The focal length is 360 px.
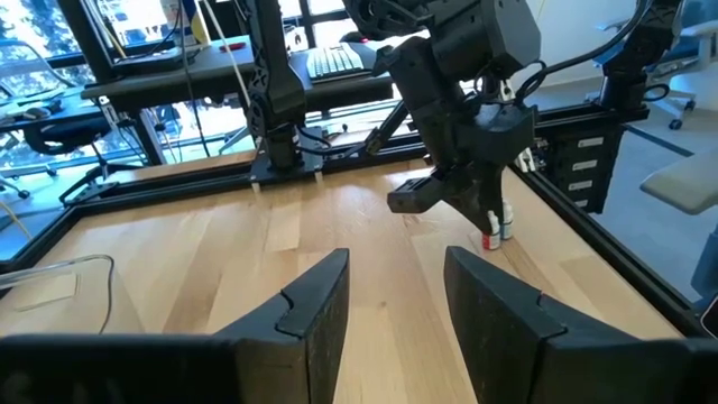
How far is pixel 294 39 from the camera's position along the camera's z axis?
1.178 metres

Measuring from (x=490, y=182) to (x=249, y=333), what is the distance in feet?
1.137

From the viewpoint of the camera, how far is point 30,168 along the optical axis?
3.064 meters

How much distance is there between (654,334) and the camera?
0.968 feet

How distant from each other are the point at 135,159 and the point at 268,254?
9.392 feet

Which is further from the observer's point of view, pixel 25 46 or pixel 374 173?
pixel 25 46

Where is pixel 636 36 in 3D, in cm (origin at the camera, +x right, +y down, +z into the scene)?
(42.2, -26.1, 55.2)

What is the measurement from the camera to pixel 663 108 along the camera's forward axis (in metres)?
2.471

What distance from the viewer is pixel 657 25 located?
528mm

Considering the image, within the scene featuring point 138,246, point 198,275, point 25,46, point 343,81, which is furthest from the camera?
point 25,46

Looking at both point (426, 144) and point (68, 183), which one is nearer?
point (426, 144)

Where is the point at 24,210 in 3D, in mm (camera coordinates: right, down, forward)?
(-2447, 32, 2602)

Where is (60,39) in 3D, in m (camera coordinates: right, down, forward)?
(-1.933, -1.063, 2.300)

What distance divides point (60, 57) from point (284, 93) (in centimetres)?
268.6

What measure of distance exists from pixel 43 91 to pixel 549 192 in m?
2.495

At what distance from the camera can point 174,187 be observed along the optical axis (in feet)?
2.053

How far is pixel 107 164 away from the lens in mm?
2723

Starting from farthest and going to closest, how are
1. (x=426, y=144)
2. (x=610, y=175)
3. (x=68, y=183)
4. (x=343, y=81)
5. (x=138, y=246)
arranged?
(x=68, y=183)
(x=343, y=81)
(x=610, y=175)
(x=138, y=246)
(x=426, y=144)

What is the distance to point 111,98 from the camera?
85.5 centimetres

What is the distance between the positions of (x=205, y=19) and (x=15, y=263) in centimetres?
90.0

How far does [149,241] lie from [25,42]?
264.3 cm

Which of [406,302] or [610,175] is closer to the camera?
[406,302]

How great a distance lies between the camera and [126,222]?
0.578m
